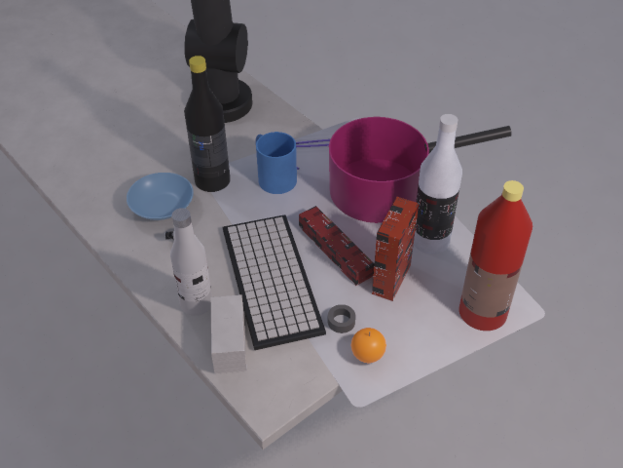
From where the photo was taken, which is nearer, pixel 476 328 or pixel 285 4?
pixel 476 328

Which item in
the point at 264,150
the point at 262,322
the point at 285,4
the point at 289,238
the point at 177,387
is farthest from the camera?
the point at 285,4

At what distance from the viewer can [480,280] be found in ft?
4.405

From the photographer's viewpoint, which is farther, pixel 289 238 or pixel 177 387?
pixel 177 387

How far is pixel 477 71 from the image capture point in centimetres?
334.1

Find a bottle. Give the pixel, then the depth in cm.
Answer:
(438, 191), 143.4 cm

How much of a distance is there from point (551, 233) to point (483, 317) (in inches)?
55.35

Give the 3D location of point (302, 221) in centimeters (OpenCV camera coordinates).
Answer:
(-1.8, -2.4, 158.2)

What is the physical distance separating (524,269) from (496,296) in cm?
129.2

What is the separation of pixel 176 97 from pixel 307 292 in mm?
685

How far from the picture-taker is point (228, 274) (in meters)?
1.523

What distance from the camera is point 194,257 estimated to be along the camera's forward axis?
1.353m

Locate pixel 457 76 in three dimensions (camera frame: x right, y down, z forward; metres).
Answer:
(0.604, -0.653, 3.318)

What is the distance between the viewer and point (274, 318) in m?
1.429

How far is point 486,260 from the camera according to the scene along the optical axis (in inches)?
51.37

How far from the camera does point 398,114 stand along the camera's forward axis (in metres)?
3.148

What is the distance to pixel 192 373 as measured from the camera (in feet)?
7.635

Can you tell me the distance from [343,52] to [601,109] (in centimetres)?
108.8
